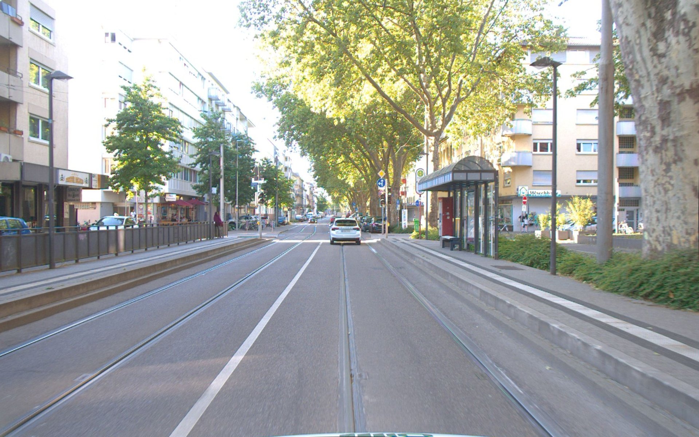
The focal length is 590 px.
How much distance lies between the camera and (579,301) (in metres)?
8.35

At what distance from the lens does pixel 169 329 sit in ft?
27.2

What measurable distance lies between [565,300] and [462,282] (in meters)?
3.53

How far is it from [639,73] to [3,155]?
27184 millimetres

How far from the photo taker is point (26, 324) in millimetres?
8263

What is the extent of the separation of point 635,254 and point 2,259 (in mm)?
12258

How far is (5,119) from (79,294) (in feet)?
75.9

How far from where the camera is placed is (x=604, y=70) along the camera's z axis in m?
11.5

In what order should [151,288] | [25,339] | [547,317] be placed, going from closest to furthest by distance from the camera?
[547,317] < [25,339] < [151,288]

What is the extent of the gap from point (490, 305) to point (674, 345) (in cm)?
376

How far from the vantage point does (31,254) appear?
44.3 ft

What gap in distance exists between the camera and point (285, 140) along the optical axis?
210 feet

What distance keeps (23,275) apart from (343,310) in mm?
7494

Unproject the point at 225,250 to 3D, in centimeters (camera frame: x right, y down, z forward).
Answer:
(-528, 135, 2386)

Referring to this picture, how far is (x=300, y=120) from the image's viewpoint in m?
50.7

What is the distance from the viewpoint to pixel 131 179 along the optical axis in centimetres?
3498

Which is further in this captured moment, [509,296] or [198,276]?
[198,276]

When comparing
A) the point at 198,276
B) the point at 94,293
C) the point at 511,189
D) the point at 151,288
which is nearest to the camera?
the point at 94,293

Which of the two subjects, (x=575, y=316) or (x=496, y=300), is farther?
(x=496, y=300)

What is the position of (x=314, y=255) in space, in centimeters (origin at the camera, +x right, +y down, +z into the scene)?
(-156, 150, 2254)

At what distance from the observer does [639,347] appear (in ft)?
17.7

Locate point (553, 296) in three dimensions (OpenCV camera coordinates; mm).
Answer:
(2985, 1163, 8841)

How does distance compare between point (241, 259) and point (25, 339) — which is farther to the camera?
point (241, 259)
